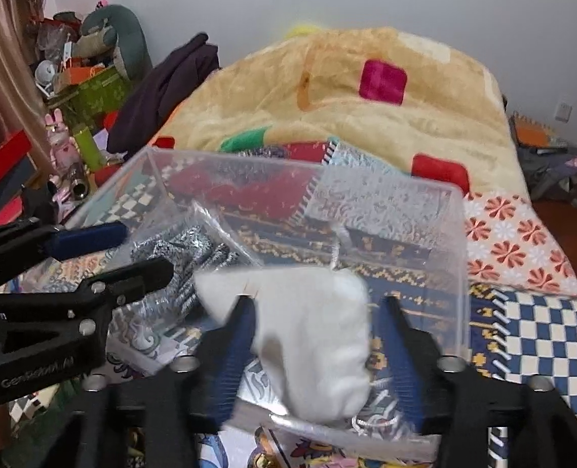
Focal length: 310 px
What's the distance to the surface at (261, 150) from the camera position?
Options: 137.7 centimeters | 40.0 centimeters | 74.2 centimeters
40.0 centimeters
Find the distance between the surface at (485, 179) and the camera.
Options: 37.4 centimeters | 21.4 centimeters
37.4 centimeters
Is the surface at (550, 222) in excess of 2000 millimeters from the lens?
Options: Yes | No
No
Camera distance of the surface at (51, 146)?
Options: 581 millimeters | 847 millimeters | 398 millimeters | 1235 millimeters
847 millimeters
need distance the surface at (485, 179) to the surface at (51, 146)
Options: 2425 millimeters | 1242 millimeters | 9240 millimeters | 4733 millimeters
1242 millimeters
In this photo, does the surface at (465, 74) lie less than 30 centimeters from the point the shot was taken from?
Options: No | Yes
No
